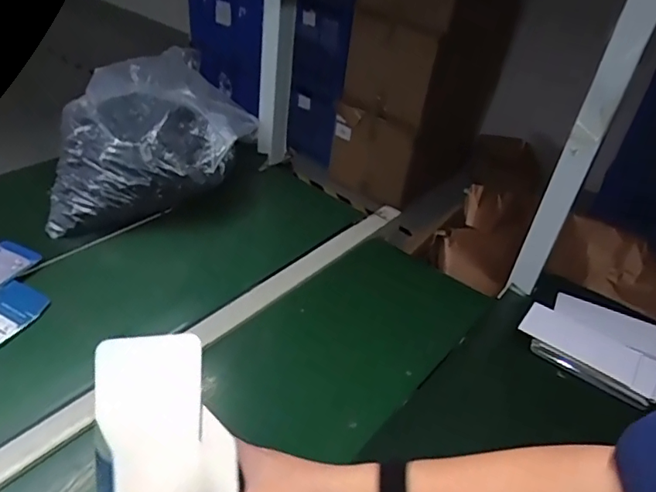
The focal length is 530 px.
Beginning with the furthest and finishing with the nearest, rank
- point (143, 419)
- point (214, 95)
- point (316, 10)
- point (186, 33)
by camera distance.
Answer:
point (186, 33), point (316, 10), point (214, 95), point (143, 419)

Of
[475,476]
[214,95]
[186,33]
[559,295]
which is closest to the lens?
[475,476]

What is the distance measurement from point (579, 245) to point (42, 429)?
1080 mm

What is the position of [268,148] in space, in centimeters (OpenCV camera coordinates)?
(-11.7, -19.3, 104.4)

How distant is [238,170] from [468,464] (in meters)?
0.698

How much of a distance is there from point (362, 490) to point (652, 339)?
0.665 metres

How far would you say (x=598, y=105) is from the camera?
927mm

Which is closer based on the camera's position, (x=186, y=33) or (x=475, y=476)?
(x=475, y=476)

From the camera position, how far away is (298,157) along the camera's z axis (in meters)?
2.097

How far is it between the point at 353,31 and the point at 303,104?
1.273 ft

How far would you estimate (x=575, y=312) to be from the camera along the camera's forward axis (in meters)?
0.840

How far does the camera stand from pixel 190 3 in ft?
7.001

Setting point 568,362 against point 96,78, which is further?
point 96,78

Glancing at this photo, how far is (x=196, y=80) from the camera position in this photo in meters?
0.988

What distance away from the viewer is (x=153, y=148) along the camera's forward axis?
32.69 inches

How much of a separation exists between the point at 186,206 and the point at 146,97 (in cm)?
19.9

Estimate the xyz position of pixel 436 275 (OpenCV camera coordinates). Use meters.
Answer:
(0.176, 0.047, 0.856)

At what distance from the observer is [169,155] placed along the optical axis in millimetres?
835

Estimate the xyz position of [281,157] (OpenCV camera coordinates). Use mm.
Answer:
(-92, -177, 1056)

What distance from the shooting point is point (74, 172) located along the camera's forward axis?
0.826 meters

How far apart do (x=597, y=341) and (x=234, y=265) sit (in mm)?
655

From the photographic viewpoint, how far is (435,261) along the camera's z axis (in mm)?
1010

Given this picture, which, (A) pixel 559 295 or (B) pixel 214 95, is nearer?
(A) pixel 559 295
